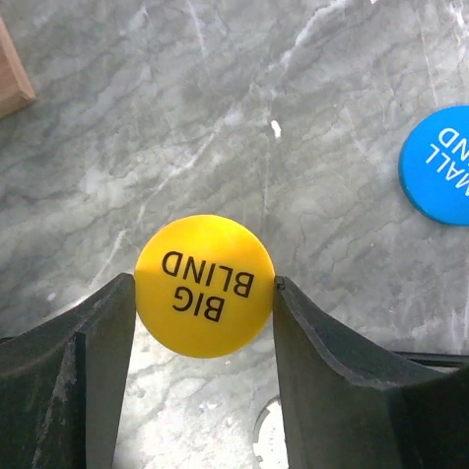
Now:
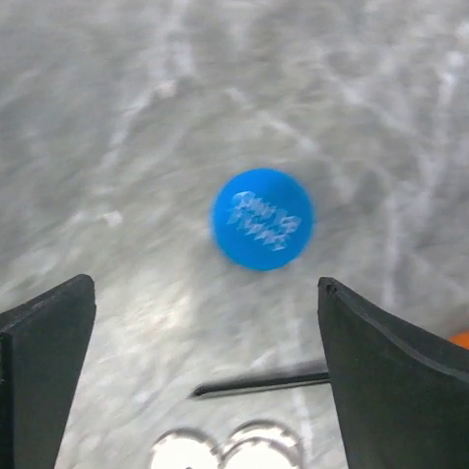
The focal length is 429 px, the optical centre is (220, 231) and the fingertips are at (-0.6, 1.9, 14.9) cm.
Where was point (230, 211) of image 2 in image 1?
[424, 148]
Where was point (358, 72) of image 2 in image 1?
out of view
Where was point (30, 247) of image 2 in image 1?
[161, 141]
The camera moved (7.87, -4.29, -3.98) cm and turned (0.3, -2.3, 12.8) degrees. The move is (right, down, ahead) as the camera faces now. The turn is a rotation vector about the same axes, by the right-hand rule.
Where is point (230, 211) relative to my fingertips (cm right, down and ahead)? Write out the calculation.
Same point in image 1: (424, 148)
Lens distortion: small
Corrected for the turn = (424, 148) rotated by (-0.3, 2.3, -12.8) degrees = (421, 103)
Disparity in x = 421 − 230 = 191 px
Pixels from centre = 421 − 220 = 201 px
Depth = (focal length × move right − pixels from centre × move ahead) / disparity = (429 × 7.87 − 201 × (-3.98)) / 191 = (3376.23 − (-799.98)) / 191 = 4176.21 / 191 = 21.9 cm
Right of the camera = (x − centre x) × depth / focal length = (230 − 220) × 21.9 / 429 = 0.5 cm
Down from the camera = (y − centre y) × depth / focal length = (211 − 231) × 21.9 / 429 = -1.0 cm
From the fingertips = (right, down, depth) − fingertips = (0.5, -1.0, 21.9) − (-0.6, 1.9, 14.9) = (1.1, -2.9, 7.0) cm
Would closing now pinch that exact spot? no
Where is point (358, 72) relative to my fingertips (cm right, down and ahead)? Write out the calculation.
Same point in image 1: out of view, so can't triangulate
Depth ≈ 21.0 cm
Right of the camera = (x − centre x) × depth / focal length = (358 − 220) × 21.0 / 429 = 6.8 cm
Down from the camera = (y − centre y) × depth / focal length = (72 − 231) × 21.0 / 429 = -7.8 cm
From the fingertips = (right, down, depth) − fingertips = (6.8, -7.8, 21.0) − (-0.6, 1.9, 14.9) = (7.4, -9.7, 6.1) cm
Would closing now pinch that exact spot? no
